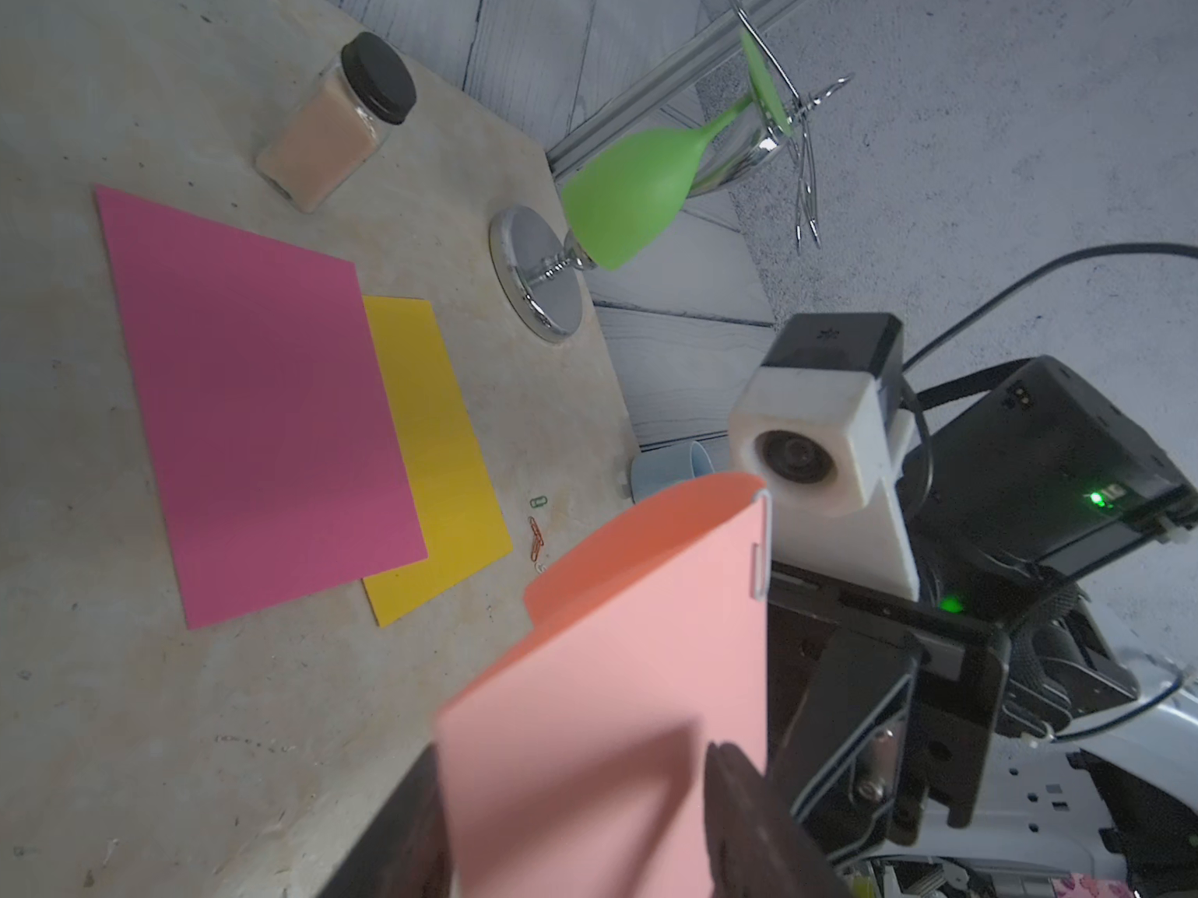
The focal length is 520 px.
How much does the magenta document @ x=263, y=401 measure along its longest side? 20.4 cm.
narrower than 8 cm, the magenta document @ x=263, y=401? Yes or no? No.
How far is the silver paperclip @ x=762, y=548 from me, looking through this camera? 9.7 cm.
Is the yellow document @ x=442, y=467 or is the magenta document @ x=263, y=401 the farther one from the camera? The yellow document.
